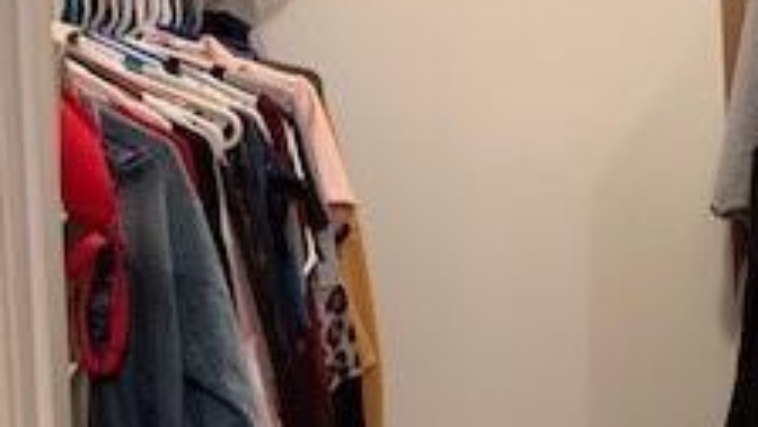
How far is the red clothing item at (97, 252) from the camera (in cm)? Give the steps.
Endpoints: (75, 92), (101, 380)
True span ≈ 28.6 cm
Span in the image = sqrt((101 - 75)^2 + (380 - 92)^2) = 289 px
Focal length ≈ 1480 px
Depth = focal length * true span / span in the image = 1480 * 28.6 / 289 = 146.5 cm
